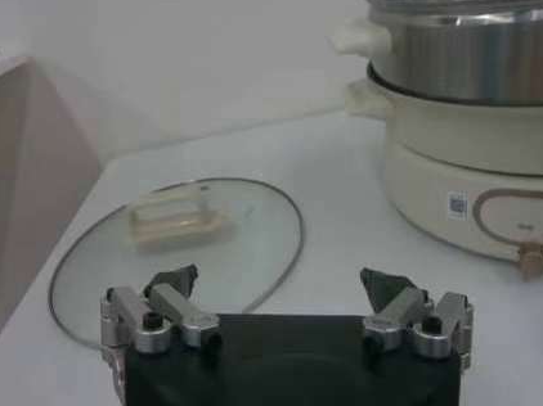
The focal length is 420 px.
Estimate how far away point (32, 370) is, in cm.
36.3
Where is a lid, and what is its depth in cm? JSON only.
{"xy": [220, 224], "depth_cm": 46.1}
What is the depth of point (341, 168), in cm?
56.1
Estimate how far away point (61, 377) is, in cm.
35.2
